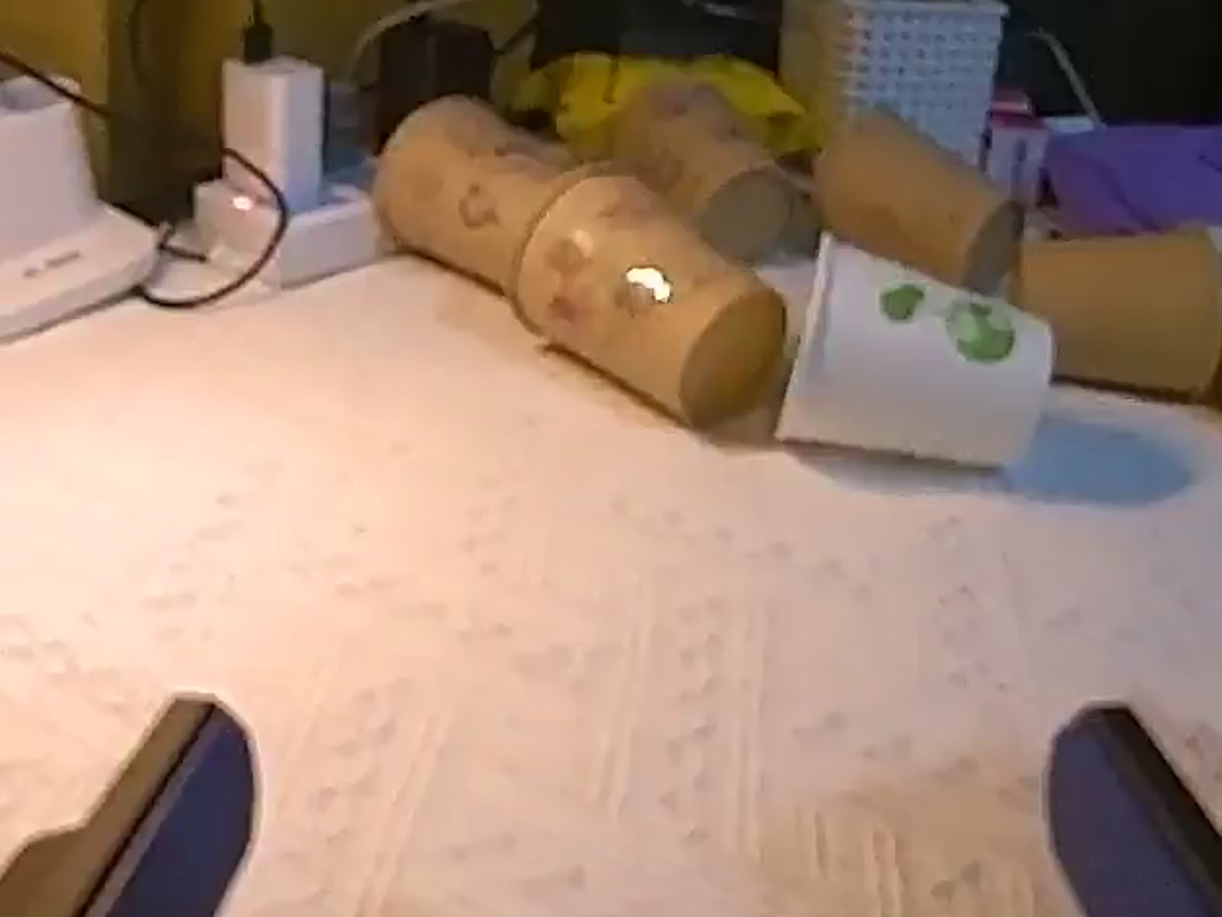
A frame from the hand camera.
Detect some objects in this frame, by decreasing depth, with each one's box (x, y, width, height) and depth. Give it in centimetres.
1. brown paper cup: [611, 82, 197, 183], 54.2 cm
2. brown paper cup: [815, 113, 209, 181], 53.4 cm
3. white power strip: [189, 177, 194, 121], 50.0 cm
4. brown paper cup: [374, 95, 202, 195], 48.2 cm
5. brown paper cup: [512, 171, 276, 259], 40.0 cm
6. white paper cup: [778, 238, 275, 231], 38.0 cm

